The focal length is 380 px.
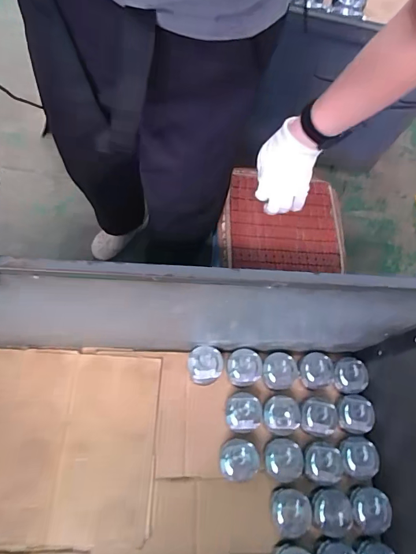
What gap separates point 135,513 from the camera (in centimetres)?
78.1

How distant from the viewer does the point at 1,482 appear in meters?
0.804

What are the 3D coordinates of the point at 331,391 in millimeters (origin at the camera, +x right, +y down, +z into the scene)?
(307, 284, 940)

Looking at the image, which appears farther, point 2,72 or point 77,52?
point 2,72

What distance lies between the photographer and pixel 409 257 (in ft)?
4.674

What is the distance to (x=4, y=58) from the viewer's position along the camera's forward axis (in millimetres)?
1535

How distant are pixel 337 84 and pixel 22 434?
91.1 centimetres

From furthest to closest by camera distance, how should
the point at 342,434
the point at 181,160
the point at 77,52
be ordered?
1. the point at 342,434
2. the point at 181,160
3. the point at 77,52

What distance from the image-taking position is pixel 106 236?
1.187 meters

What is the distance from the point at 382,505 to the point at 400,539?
72mm

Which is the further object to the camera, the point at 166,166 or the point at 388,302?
the point at 388,302

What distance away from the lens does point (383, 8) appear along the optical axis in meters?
0.924

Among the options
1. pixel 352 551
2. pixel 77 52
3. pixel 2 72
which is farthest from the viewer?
pixel 2 72

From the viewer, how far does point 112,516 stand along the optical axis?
77.7 cm

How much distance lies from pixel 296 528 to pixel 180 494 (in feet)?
0.795

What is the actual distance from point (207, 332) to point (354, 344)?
34.7cm

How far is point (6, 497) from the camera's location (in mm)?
791

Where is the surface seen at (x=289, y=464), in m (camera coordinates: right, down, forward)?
(0.177, 0.404, 0.823)

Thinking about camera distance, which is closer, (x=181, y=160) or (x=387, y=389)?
(x=181, y=160)

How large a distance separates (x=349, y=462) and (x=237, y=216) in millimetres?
591

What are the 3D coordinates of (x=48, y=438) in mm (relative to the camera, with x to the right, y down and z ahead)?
(-351, 357, 848)

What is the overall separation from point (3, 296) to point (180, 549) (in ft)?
1.969

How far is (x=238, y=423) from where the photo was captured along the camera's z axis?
2.751 ft
